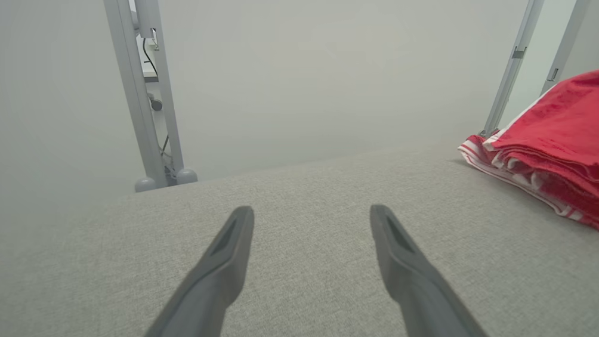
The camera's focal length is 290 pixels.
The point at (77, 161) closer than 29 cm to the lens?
No.
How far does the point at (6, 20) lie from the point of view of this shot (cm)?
Approx. 41.3 cm.
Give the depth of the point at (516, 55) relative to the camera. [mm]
Approx. 863 mm.
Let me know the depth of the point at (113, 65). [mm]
Approx. 490 mm.
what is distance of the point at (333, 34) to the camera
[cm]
Approx. 62.9 cm.
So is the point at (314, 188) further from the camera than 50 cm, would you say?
No.
